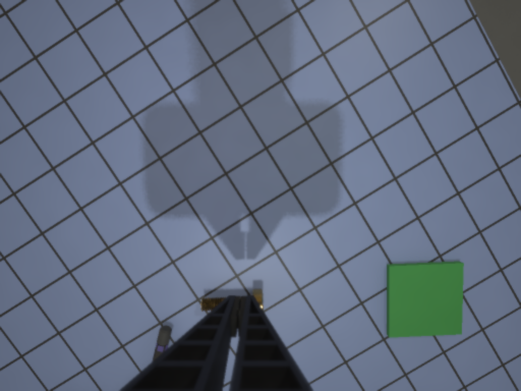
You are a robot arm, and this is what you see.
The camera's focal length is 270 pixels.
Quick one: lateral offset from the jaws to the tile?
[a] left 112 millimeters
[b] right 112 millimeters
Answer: [b]
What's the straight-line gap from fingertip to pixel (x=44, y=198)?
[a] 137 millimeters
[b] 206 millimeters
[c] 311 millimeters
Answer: [a]
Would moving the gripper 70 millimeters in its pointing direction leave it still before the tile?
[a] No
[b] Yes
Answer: [a]
